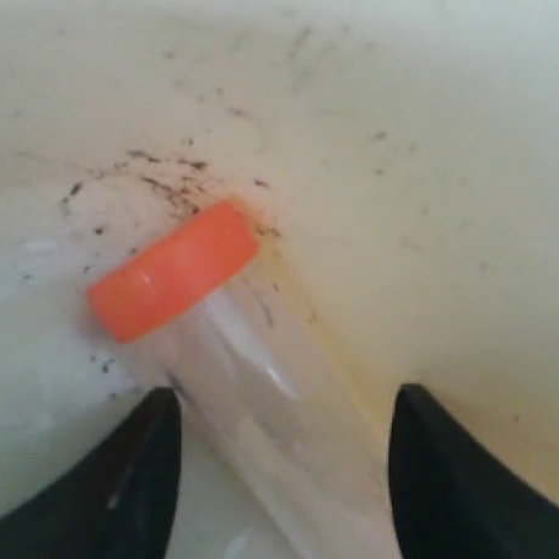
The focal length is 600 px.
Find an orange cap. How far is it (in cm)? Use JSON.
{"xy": [116, 297], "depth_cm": 10.4}
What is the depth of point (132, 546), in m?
0.09
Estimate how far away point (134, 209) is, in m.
0.12
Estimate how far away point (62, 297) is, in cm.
11.4
